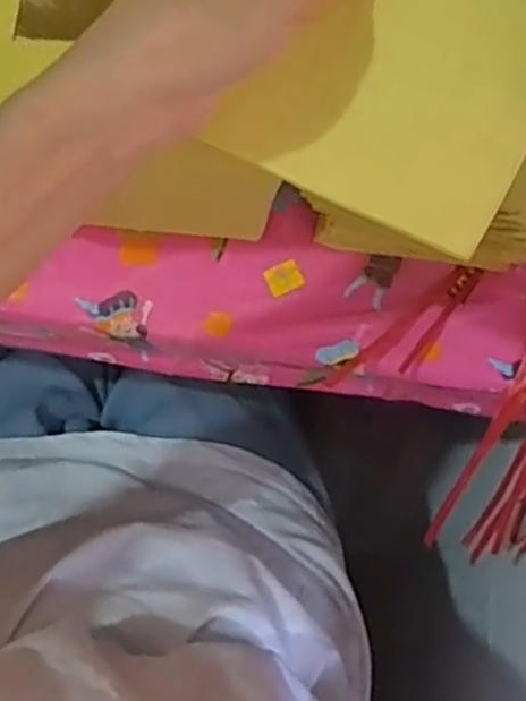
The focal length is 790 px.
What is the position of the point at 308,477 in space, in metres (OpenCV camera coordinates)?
(0.036, 0.101, 0.655)

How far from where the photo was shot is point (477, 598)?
0.740m

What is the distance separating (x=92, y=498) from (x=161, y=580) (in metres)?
0.125

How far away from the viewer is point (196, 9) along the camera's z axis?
0.228m

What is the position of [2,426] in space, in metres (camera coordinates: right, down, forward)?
(-0.210, 0.060, 0.638)

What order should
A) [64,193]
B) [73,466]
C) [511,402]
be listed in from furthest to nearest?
[73,466]
[511,402]
[64,193]

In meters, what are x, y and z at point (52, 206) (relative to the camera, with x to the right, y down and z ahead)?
(-0.070, -0.048, 0.260)

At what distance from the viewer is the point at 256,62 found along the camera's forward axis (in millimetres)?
245

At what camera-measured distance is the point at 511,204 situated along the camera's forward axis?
385 millimetres

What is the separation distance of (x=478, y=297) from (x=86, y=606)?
0.957 feet

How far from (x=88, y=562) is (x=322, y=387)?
181mm

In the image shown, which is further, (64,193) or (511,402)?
(511,402)

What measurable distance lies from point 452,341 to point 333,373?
0.075 meters

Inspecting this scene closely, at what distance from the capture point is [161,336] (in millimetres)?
472

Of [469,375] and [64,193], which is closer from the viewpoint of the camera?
[64,193]

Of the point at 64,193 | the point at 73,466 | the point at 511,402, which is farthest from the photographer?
the point at 73,466

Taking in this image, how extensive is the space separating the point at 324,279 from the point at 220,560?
7.17 inches

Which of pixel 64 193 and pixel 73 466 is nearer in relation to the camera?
pixel 64 193

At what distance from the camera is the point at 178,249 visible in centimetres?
47.8

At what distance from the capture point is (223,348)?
477 millimetres

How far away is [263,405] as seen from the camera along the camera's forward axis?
63.3 centimetres

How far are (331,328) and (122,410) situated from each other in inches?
10.02

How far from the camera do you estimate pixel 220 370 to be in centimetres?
52.1
